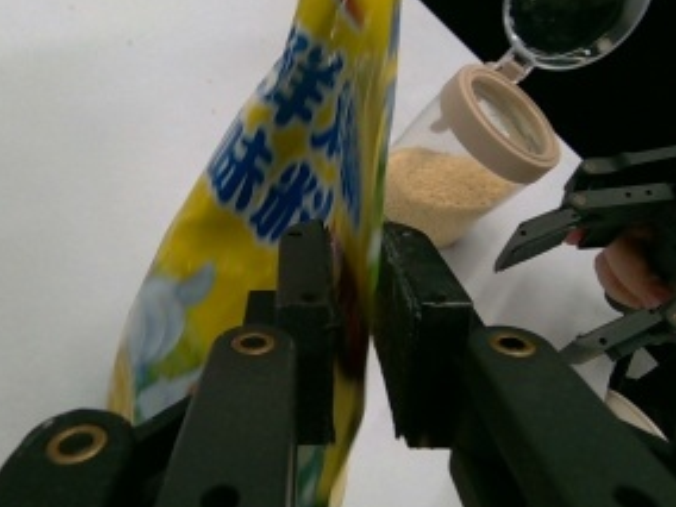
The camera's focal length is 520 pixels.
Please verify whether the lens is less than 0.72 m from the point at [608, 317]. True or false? True.
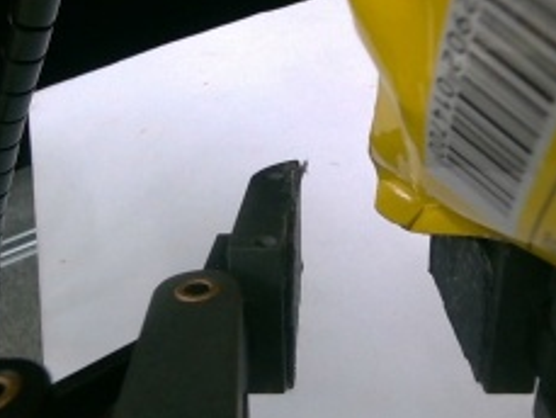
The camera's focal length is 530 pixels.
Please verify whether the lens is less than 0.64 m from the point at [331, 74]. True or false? True.
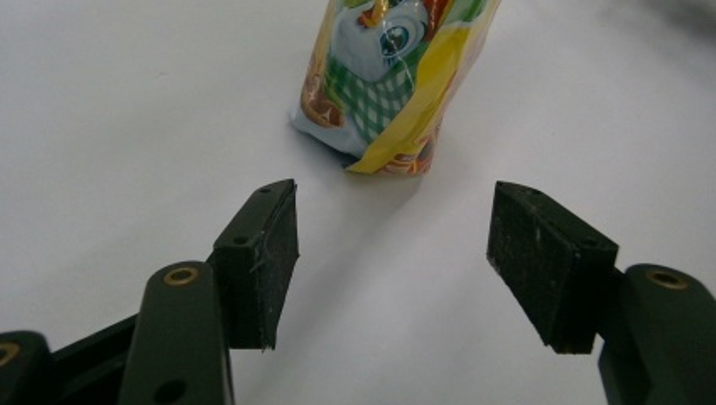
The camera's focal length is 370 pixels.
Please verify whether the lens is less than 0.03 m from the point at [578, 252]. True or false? False.
